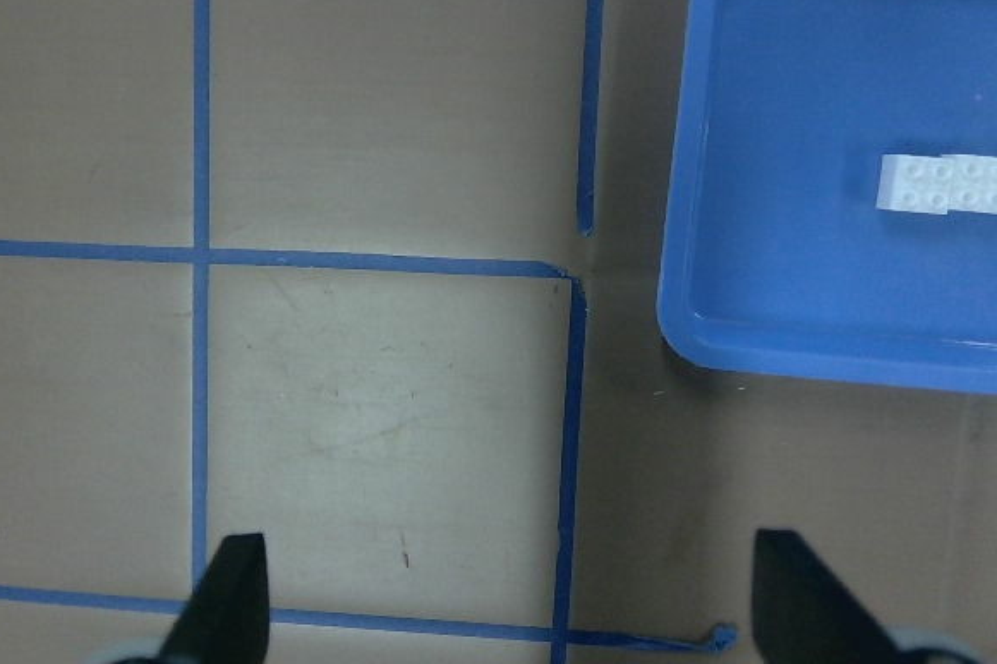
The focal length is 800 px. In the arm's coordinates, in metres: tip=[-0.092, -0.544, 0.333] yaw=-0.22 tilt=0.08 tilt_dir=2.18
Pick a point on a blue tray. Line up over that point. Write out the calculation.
Blue tray: at (843, 45)
Spot straight below the gripper: (509, 315)
Offset right in the image ≈ 0.199 m
Offset up in the image ≈ 0.160 m
Image right, in the arm's axes = (cos(yaw), sin(yaw)) = (cos(-0.22), sin(-0.22)) = (0.976, -0.218)
Image up, in the arm's axes = (-sin(yaw), cos(yaw)) = (0.218, 0.976)
Move = offset right × image right + offset up × image up = 0.199 × (0.976, -0.218) + 0.160 × (0.218, 0.976) = (0.229, 0.113) m
Target = tip + move = (-0.092, -0.544) + (0.229, 0.113) = (0.137, -0.431) m
Length of the move = √(0.229² + 0.113²) = 0.255 m
Lined up to begin with (within 0.02 m)? 0.255 ≥ 0.02, so no
